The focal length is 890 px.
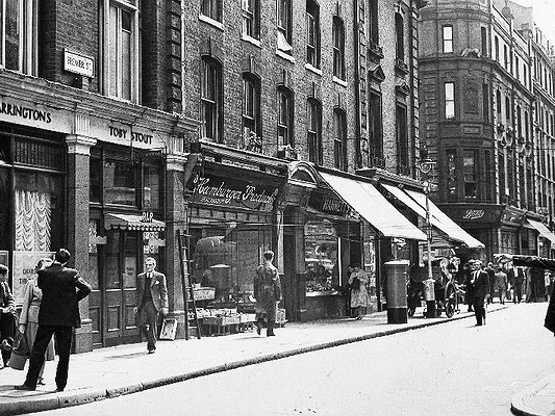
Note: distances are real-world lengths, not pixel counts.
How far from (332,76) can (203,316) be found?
36.6ft

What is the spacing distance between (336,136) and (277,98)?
14.1ft

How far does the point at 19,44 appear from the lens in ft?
52.4

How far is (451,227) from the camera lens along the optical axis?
33.7 m

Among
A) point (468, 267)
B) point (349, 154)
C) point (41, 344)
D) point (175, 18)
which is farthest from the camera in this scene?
point (468, 267)

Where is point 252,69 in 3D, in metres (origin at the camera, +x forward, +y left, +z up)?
(23.29, 0.65, 3.63)

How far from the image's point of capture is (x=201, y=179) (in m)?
20.3

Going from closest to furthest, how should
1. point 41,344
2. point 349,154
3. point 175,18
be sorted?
point 41,344, point 175,18, point 349,154

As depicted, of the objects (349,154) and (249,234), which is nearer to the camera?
(249,234)

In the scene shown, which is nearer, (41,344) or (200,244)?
(41,344)

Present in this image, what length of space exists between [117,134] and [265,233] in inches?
274

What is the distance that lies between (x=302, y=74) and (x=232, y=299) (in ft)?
25.9

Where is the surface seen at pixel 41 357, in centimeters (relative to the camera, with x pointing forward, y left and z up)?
(1136, 301, -190)

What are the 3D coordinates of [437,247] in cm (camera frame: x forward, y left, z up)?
(3625, -654, -159)

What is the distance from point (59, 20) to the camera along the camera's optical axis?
654 inches

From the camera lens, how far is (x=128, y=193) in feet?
60.9

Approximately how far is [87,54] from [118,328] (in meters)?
5.48

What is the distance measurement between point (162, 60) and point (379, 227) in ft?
28.2

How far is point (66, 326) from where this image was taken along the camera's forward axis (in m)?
11.4

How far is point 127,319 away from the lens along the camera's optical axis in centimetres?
1830

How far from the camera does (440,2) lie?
48008 millimetres

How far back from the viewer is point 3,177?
15266 mm

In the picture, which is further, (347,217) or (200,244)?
(347,217)
